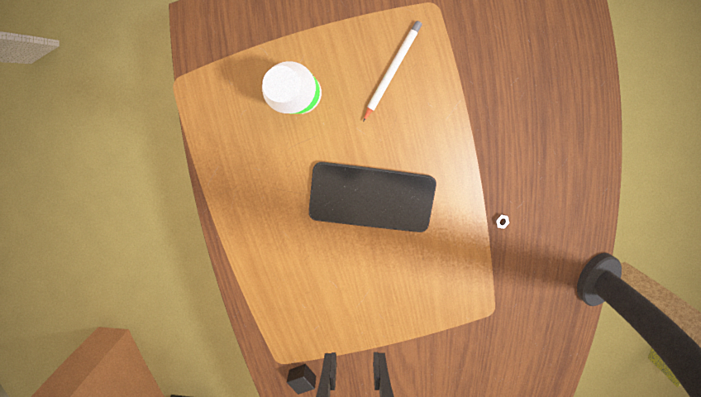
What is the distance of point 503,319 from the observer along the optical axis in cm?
44.1

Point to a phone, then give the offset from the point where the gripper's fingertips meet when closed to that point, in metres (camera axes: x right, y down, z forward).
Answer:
(371,197), offset (0.023, -0.076, 0.243)

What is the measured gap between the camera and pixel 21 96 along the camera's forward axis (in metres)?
1.138

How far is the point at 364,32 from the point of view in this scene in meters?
0.344

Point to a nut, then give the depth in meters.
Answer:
(503, 222), 0.398 meters

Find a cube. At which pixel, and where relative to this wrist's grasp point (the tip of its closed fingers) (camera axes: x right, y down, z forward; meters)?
(301,379), offset (-0.074, 0.189, 0.286)

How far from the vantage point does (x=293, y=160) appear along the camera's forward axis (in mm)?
380

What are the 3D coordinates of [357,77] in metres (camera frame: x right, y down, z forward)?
(0.008, -0.138, 0.357)

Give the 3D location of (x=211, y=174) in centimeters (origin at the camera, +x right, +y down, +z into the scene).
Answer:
(-17.3, -2.9, 38.4)

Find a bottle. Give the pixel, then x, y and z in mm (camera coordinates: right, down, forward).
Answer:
[290,87], at (-48, -90, 253)

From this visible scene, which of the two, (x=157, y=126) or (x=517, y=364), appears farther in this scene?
(x=157, y=126)

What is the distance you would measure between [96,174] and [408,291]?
1570 millimetres

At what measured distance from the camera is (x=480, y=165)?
0.383 m

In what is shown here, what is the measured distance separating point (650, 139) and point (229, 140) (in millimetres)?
1963

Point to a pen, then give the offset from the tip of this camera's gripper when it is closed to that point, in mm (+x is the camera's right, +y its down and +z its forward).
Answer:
(393, 68), offset (46, -220, 206)

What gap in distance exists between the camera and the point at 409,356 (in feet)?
1.489

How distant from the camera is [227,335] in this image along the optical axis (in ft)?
4.812

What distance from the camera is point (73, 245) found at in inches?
53.29

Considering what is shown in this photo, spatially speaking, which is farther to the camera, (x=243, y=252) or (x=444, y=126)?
(x=243, y=252)

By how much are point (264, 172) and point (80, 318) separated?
6.810 ft

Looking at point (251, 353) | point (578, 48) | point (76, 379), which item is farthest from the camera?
point (76, 379)

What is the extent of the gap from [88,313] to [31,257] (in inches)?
22.24
